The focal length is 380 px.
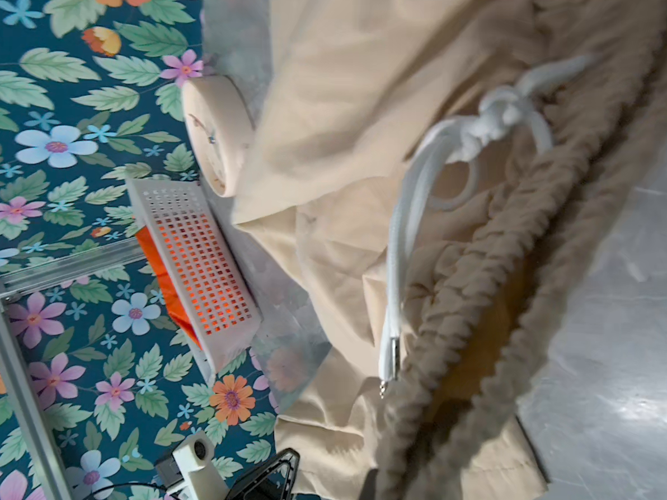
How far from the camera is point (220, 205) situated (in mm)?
669

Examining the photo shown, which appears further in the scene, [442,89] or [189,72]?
[189,72]

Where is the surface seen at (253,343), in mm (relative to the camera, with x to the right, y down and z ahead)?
(-161, 189, 829)

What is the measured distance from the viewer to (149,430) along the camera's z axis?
0.828 m

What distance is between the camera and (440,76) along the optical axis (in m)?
0.130

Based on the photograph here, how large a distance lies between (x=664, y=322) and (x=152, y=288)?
3.156ft

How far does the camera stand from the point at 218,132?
417 mm

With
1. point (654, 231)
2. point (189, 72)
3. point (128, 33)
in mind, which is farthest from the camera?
point (189, 72)

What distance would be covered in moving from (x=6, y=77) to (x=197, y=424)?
0.650 meters

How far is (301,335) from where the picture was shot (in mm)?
524

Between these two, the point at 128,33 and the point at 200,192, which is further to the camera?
the point at 200,192

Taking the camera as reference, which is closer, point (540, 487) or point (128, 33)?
point (540, 487)

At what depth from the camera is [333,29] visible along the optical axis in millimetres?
148

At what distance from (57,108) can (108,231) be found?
0.343 metres

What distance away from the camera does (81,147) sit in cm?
61.7

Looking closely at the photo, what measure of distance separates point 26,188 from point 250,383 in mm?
530

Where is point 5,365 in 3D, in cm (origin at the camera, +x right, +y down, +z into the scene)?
(-58.3, 20.1, 78.1)

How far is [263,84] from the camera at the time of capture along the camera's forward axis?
0.376 m

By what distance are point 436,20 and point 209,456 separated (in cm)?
43.3

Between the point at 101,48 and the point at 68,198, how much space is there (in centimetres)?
30.2

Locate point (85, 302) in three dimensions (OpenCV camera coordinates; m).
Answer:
(-0.508, 0.108, 0.881)

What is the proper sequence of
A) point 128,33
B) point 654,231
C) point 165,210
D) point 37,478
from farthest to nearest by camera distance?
point 37,478
point 165,210
point 128,33
point 654,231

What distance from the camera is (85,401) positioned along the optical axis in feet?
2.685
